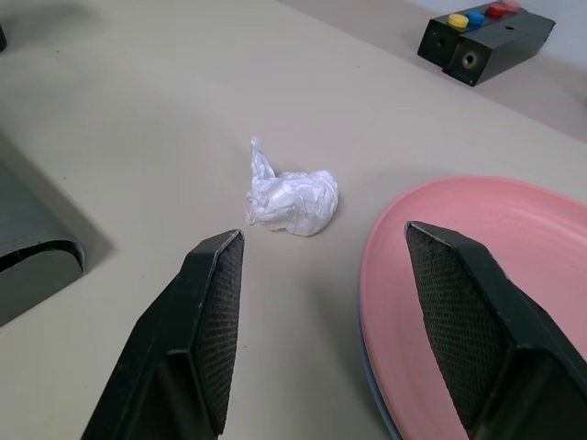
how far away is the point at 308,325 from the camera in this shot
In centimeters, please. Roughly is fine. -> 17 cm
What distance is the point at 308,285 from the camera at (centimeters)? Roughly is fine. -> 18 cm
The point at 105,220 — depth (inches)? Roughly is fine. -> 8 in
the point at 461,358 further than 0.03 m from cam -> yes
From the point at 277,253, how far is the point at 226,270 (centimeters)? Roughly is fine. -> 11 cm
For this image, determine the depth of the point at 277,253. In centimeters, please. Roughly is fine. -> 20 cm
